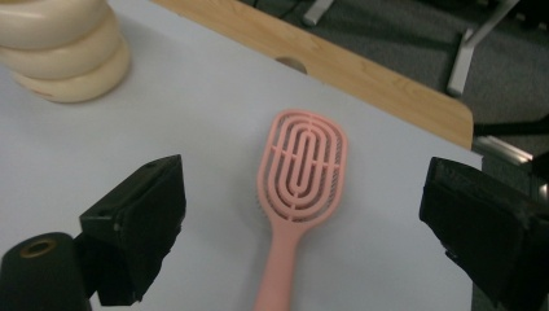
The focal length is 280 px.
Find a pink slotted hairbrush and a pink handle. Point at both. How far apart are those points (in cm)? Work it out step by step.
Pink slotted hairbrush: at (303, 161), depth ≈ 24.7 cm
Pink handle: at (282, 272), depth ≈ 20.8 cm
Difference across the image ≈ 8.4 cm
Depth difference = 24.7 − 20.8 = 3.9 cm
Total distance = √(difference across the image² + depth difference²) = √(8.4² + 3.9²) = 9.3 cm
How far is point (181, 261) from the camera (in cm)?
22.4
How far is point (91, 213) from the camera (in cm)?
6.1
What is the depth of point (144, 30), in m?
0.333
